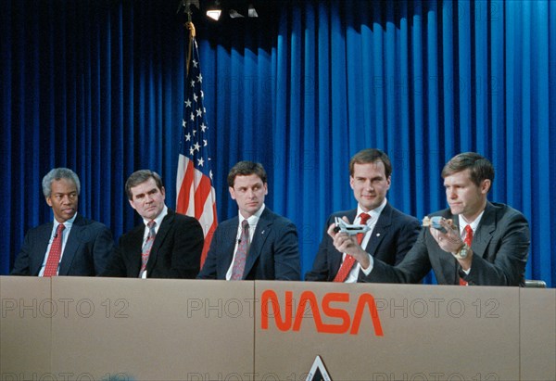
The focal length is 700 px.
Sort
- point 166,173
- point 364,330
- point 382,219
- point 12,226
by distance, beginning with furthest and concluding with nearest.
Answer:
point 166,173 → point 12,226 → point 382,219 → point 364,330

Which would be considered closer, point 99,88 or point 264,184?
point 264,184

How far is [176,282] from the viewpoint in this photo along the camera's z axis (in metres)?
2.52

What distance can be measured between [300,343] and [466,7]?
3.91 metres

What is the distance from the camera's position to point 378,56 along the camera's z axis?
5.76 meters

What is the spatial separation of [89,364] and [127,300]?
28 centimetres

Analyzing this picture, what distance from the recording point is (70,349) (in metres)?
2.60

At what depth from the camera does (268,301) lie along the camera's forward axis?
2416mm

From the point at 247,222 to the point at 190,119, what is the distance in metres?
2.62

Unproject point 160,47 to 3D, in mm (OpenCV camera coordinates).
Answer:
(-1075, -1308, 6387)

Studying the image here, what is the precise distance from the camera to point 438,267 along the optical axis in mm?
3039

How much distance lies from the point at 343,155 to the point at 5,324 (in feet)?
12.2

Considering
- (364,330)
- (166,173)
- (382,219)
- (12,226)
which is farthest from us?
(166,173)

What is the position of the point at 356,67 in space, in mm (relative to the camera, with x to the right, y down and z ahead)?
(662, -1042, 5891)

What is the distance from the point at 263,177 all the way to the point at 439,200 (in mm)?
2225

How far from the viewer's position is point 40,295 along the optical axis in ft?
8.75

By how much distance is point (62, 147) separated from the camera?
5.50 metres

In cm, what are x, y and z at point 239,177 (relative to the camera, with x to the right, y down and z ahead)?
(-21, -7, 379)

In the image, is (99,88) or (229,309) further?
(99,88)

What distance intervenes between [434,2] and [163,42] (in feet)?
8.07

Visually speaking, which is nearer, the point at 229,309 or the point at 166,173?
the point at 229,309

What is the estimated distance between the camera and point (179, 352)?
2498mm

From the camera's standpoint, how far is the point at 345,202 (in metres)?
5.93
